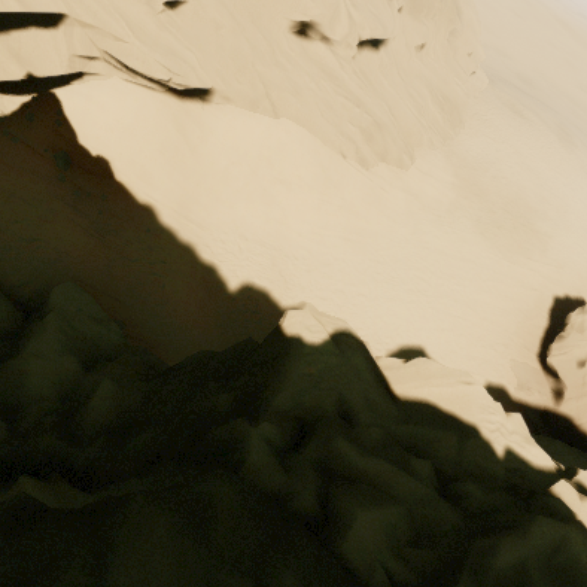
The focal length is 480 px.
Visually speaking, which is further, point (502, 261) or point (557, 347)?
point (502, 261)

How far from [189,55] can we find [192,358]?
594 inches

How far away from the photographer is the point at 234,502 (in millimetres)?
5863

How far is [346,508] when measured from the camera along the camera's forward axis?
700 cm

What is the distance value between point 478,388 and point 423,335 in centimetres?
1673

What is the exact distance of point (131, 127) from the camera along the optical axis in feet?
68.0

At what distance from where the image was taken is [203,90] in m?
22.3

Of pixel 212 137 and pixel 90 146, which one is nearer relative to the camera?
pixel 90 146

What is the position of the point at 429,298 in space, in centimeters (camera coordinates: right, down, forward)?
(781, 28, 2734)

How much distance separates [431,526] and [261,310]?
1611 cm

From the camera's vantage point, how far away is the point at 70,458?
31.4 ft

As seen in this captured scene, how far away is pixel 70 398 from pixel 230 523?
816 cm

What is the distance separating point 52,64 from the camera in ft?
59.6

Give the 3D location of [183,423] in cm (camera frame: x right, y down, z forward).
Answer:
(-209, 247, 914)

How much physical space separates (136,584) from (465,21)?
39242mm

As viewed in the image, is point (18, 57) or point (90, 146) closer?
point (18, 57)

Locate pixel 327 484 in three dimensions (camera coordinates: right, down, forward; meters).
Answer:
(0.52, 3.00, 7.57)

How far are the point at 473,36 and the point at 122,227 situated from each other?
29.8m

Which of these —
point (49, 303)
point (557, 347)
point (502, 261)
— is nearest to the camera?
point (49, 303)

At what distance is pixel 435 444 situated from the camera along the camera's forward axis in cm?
901

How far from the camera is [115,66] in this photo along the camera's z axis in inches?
790

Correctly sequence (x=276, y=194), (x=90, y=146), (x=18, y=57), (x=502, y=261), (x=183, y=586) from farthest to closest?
(x=502, y=261) → (x=276, y=194) → (x=90, y=146) → (x=18, y=57) → (x=183, y=586)

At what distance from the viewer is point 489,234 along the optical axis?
3145cm
